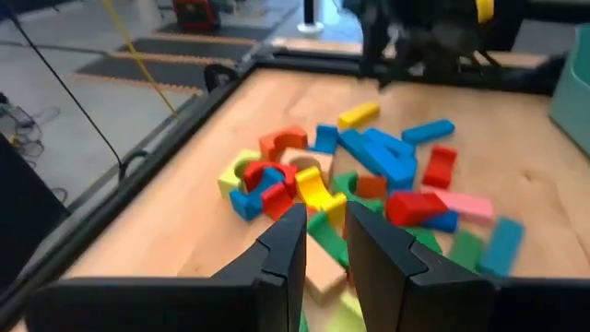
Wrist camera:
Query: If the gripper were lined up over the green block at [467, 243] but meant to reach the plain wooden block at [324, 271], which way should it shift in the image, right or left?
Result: left
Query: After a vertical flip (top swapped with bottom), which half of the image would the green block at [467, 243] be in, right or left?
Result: right
